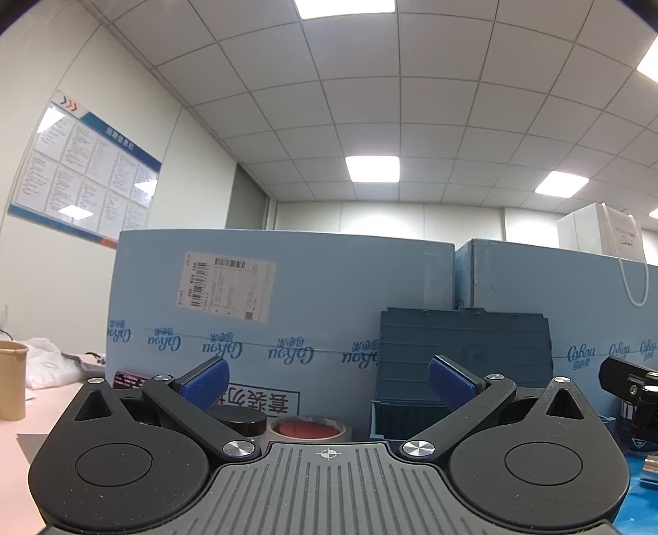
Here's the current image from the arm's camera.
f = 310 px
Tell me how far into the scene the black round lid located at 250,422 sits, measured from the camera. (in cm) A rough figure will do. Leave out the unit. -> 23
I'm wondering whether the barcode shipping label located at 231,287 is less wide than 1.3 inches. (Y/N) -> N
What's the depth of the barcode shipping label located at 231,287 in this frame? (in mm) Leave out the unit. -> 366
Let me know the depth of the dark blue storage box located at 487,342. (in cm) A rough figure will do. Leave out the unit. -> 30
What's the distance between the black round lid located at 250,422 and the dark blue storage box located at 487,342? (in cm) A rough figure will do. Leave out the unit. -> 25
